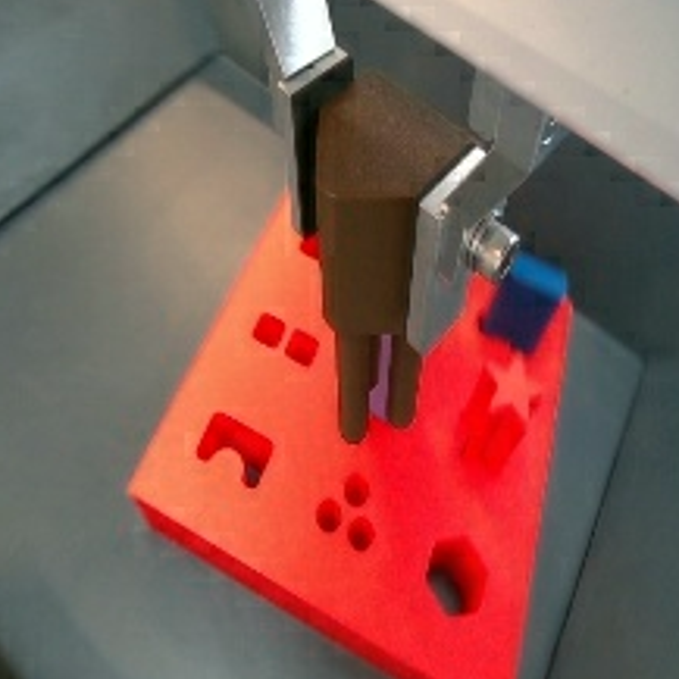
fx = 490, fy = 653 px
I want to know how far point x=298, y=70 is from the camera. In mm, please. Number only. 135
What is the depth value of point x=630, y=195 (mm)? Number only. 361
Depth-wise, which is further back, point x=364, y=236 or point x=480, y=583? point x=480, y=583
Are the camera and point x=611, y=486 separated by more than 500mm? No
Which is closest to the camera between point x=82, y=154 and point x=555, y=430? point x=555, y=430
